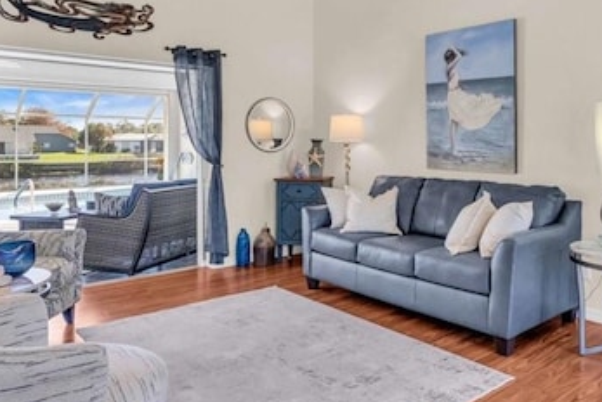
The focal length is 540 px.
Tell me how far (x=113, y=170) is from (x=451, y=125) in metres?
5.48

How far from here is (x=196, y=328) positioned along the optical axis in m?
3.93

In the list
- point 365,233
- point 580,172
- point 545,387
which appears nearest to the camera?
point 545,387

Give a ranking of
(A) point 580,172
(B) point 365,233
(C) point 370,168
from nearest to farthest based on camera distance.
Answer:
1. (A) point 580,172
2. (B) point 365,233
3. (C) point 370,168

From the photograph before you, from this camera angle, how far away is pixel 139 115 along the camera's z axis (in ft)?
27.3

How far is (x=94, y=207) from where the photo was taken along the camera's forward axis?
6.95 metres

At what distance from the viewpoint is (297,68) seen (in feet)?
19.7

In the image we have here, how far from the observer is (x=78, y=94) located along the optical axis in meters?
7.76

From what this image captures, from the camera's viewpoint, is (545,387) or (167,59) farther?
(167,59)

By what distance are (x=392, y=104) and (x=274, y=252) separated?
1958 millimetres

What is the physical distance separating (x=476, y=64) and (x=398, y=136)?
1.11 meters

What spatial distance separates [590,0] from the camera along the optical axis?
3.51m

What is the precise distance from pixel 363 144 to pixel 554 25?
7.59 feet

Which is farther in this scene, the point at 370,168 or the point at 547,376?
the point at 370,168

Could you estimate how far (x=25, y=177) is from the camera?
302 inches

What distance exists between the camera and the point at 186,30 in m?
5.26

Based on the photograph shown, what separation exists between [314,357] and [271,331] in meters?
0.54

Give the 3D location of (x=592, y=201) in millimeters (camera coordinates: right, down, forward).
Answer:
(2096, 10, 3661)

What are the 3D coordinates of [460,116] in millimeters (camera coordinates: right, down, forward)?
(1375, -724, 4478)

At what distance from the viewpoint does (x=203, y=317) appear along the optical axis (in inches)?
163

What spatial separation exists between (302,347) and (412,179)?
6.40 ft

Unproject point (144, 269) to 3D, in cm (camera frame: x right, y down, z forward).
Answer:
(-152, 66, 578)

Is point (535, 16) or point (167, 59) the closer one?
point (535, 16)
